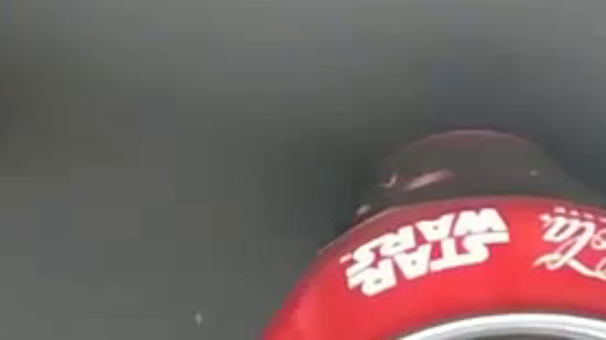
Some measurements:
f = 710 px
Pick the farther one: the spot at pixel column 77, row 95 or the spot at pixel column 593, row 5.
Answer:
the spot at pixel column 77, row 95
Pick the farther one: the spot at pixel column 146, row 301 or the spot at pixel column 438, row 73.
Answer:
the spot at pixel column 146, row 301
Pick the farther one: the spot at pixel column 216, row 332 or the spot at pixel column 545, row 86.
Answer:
the spot at pixel column 216, row 332
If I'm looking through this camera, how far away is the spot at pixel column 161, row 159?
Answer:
220 millimetres
